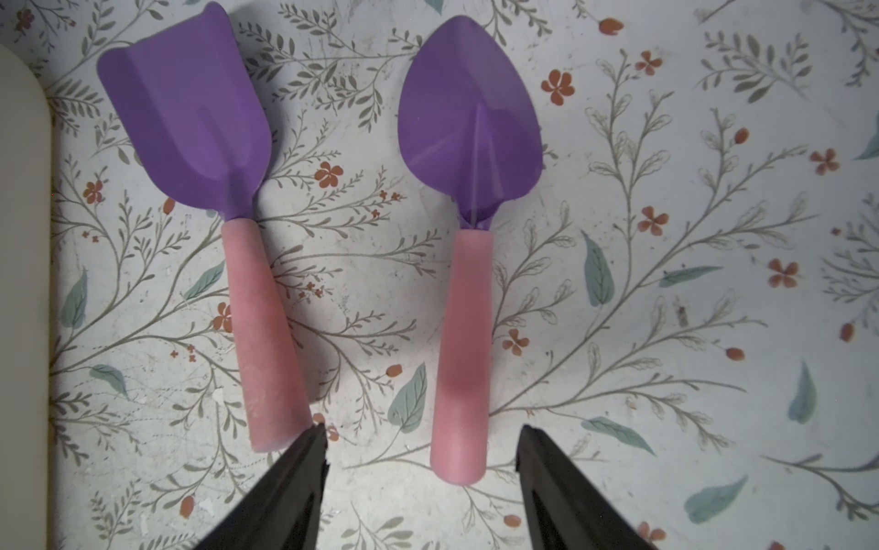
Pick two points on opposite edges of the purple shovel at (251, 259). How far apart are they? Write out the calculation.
Physical size ~ 18.3 cm
Edge pixels: (158, 33), (304, 386)
Size in pixels = sqrt((304 - 158)**2 + (386 - 33)**2) = 382 px
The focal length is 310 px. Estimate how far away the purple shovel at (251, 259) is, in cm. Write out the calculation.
Depth = focal length * physical size / size in pixels = 310 * 18.3 / 382 = 14.9 cm
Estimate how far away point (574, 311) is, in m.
0.15
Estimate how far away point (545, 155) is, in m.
0.16
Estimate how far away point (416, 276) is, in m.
0.16
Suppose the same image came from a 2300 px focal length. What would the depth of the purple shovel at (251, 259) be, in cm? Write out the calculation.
Depth = focal length * physical size / size in pixels = 2300 * 18.3 / 382 = 110.2 cm
